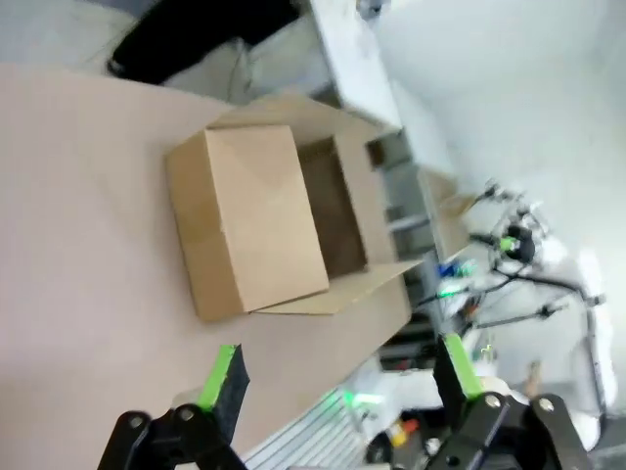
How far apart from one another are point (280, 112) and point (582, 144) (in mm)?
2796

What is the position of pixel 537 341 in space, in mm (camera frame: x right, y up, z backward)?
(1881, -765, -2603)

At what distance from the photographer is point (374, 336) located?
88.1 centimetres

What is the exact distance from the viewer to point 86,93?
384mm

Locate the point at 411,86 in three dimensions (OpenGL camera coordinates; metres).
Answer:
(0.669, 1.220, -2.348)

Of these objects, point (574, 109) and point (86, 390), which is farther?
point (574, 109)

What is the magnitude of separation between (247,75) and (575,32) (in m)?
2.29

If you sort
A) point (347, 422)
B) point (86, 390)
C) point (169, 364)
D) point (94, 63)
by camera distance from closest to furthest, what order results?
point (86, 390) < point (169, 364) < point (347, 422) < point (94, 63)

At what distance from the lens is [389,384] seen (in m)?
0.94

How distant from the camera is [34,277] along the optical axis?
30.2cm

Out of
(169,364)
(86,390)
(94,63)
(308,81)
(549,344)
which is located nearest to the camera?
(86,390)

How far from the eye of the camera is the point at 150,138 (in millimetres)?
468

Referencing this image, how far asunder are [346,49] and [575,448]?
1.45 m

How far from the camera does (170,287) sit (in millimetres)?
453

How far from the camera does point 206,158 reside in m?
0.43

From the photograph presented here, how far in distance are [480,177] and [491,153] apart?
0.23 meters

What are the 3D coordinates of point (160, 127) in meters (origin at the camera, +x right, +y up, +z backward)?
(-0.247, 0.193, -0.487)

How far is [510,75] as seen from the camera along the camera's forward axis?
2.31 metres

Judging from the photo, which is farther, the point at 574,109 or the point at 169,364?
the point at 574,109

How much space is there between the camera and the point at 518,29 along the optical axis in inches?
64.62

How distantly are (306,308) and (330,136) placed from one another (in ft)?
1.11

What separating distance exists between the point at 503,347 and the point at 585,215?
1339mm
